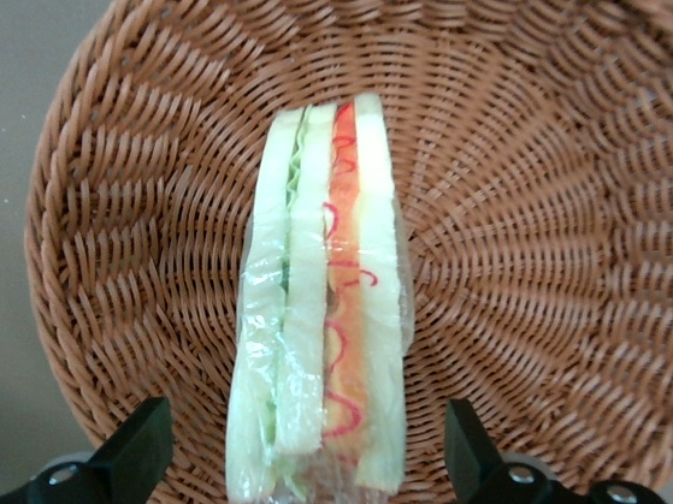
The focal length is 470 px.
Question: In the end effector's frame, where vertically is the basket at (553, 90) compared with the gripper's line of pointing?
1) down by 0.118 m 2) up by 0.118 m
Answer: 2)

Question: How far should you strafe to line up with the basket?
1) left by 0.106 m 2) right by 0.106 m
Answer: 2)

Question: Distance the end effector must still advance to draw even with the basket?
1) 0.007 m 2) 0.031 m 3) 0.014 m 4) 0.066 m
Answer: 4)

